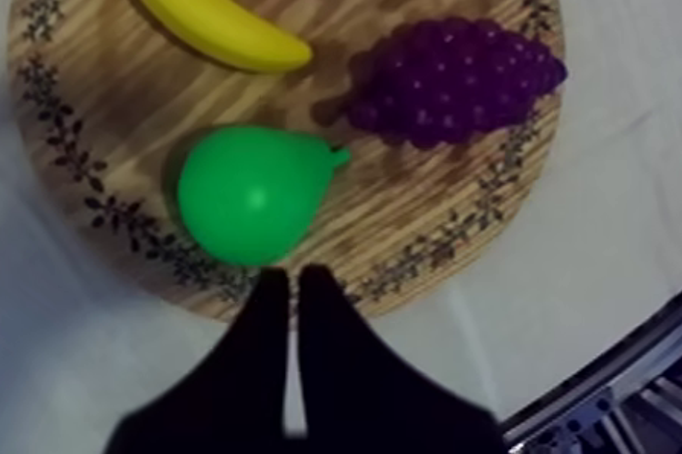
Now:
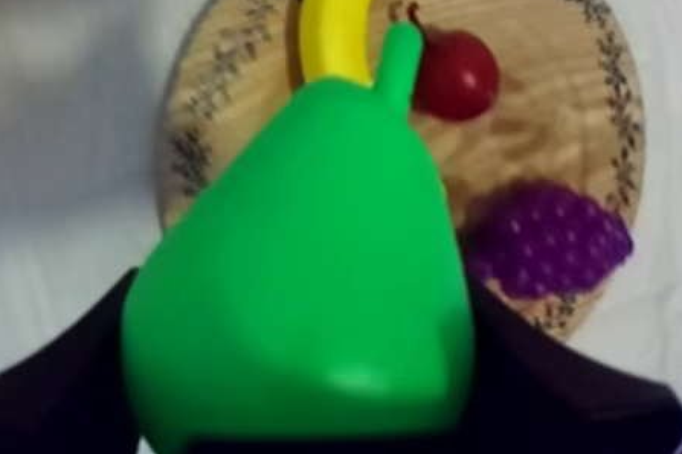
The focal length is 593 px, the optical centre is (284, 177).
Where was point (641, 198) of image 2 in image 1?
[563, 21]
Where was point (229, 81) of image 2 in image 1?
[60, 1]
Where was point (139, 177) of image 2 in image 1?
[2, 119]
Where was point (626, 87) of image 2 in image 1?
out of view
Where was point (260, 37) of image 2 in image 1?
out of view
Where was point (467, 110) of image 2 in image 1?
out of view
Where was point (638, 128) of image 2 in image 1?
out of view
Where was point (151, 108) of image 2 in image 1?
out of view
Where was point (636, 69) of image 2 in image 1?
out of view
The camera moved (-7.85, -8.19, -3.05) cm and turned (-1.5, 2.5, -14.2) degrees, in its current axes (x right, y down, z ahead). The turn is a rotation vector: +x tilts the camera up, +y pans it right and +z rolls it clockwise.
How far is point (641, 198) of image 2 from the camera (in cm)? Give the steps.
Match in image 1: (563, 21)
Lens distortion: too large to triangulate
Estimated depth ≈ 39.7 cm
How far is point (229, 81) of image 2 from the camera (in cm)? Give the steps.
Match in image 1: (60, 1)
Lens distortion: too large to triangulate
Estimated depth ≈ 32.6 cm
